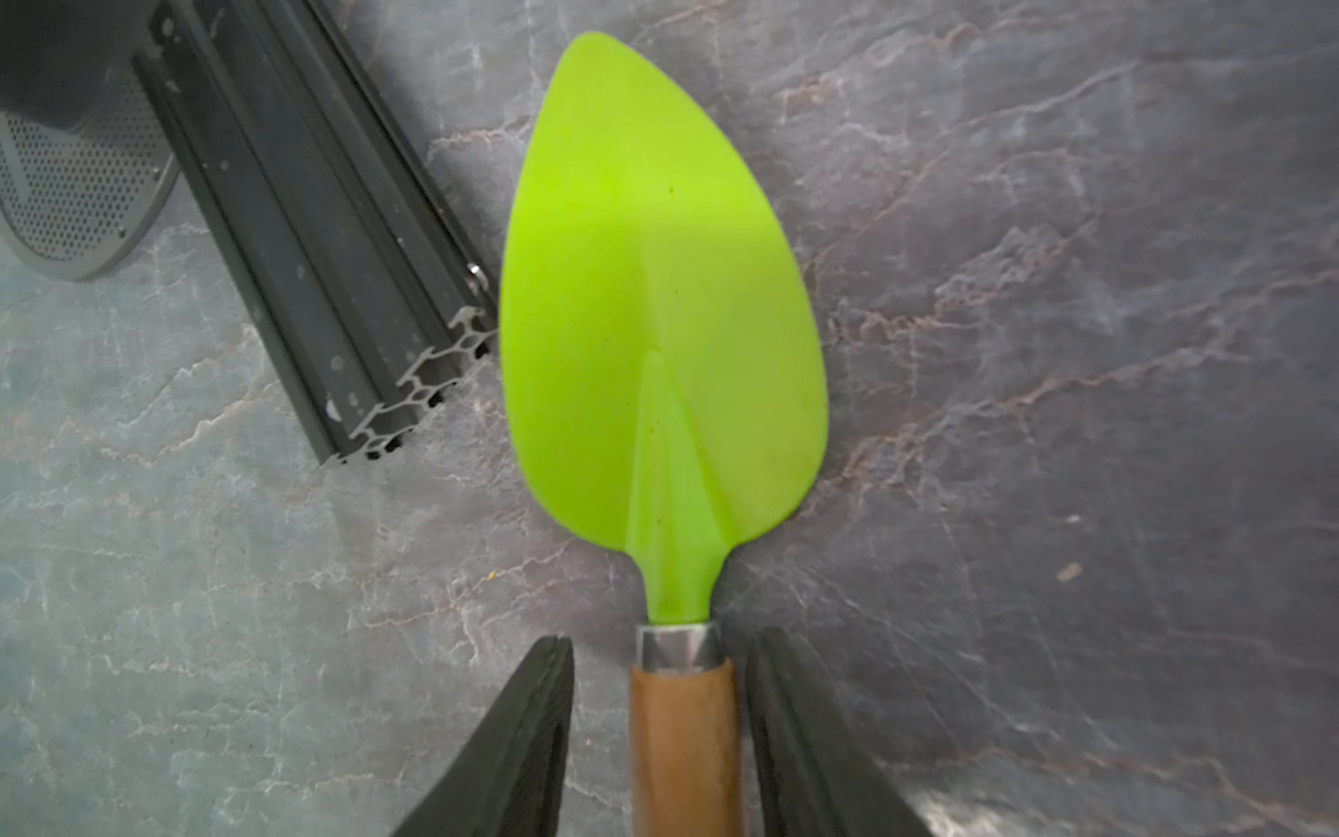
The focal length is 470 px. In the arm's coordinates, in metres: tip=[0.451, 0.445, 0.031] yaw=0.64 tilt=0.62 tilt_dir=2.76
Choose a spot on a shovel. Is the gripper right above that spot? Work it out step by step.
Shovel: at (667, 390)
Where the gripper would land: (661, 673)
Gap right in the image ≈ 0.002 m
Gap up in the image ≈ 0.052 m
Image right, in the arm's axes = (cos(yaw), sin(yaw)) = (cos(0.64), sin(0.64)) = (0.802, 0.597)
Image up, in the arm's axes = (-sin(yaw), cos(yaw)) = (-0.597, 0.802)
Move = gap right × image right + gap up × image up = 0.002 × (0.802, 0.597) + 0.052 × (-0.597, 0.802) = (-0.029, 0.043) m
Target = tip + move = (0.451, 0.445) + (-0.029, 0.043) = (0.422, 0.488) m
Length of the move = √((-0.029)² + 0.043²) = 0.052 m
Lined up (within 0.02 m)? 0.052 ≥ 0.02, so no
